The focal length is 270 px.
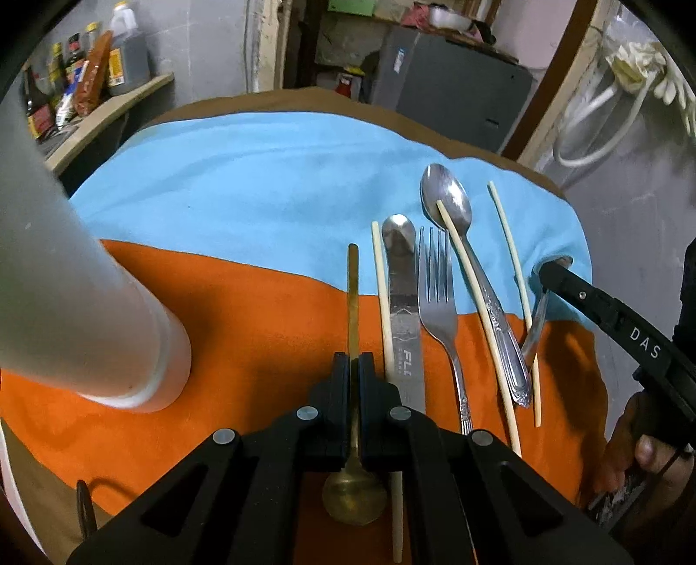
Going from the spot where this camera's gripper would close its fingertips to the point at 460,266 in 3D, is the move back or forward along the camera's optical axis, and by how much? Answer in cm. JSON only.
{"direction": "forward", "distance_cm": 3.2}

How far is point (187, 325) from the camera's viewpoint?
0.370ft

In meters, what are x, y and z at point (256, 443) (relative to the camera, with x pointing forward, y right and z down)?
(0.069, -0.028, 0.046)

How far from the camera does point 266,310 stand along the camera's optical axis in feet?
0.410

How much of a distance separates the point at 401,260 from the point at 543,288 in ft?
0.379

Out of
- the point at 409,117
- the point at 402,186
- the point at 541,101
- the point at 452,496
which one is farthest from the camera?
the point at 409,117

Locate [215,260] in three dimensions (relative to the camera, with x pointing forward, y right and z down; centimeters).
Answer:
(12.9, -7.1, -1.7)

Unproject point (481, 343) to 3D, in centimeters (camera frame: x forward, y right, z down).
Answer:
(14.1, 7.7, 2.9)

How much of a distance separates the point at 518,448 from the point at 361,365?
105 mm

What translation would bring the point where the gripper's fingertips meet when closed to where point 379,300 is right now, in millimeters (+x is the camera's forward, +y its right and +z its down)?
(11, 16, -31)

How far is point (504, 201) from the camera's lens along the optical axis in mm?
190

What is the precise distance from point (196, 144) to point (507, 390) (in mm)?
270

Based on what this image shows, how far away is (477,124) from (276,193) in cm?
104.6

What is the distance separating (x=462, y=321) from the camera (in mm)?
147

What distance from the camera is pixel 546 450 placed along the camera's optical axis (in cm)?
11.1

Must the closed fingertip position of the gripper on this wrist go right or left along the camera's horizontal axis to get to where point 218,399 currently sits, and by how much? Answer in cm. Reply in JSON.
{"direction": "left", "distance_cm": 5.8}

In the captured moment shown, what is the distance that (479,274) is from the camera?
155 mm

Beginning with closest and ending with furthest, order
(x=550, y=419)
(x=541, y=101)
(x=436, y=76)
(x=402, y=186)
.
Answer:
(x=550, y=419), (x=402, y=186), (x=541, y=101), (x=436, y=76)

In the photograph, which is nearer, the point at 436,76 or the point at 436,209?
the point at 436,209

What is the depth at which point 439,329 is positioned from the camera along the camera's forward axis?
141mm

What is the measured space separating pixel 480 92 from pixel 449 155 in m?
0.865

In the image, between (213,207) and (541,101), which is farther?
(541,101)

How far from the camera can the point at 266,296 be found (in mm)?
128

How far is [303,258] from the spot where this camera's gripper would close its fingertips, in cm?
6.0

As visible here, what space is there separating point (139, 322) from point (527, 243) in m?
0.246

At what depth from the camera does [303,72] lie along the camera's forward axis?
128.0 centimetres

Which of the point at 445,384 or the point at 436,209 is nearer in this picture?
the point at 445,384
